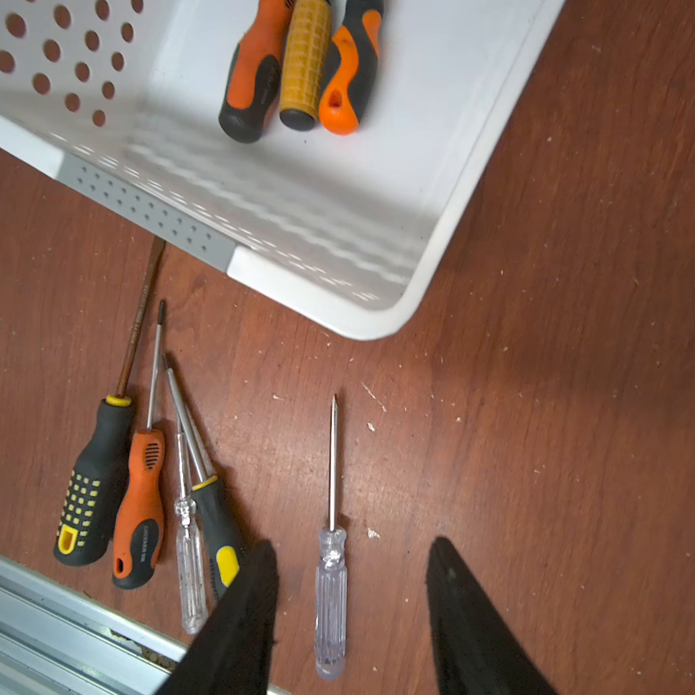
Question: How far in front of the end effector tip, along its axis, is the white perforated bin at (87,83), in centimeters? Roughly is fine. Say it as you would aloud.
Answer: seventeen centimetres

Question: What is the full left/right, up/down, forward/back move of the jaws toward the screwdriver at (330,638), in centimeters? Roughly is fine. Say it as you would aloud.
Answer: one centimetre left, fifteen centimetres down and six centimetres forward

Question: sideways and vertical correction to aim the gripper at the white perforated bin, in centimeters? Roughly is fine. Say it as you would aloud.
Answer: thirteen centimetres left and eleven centimetres up

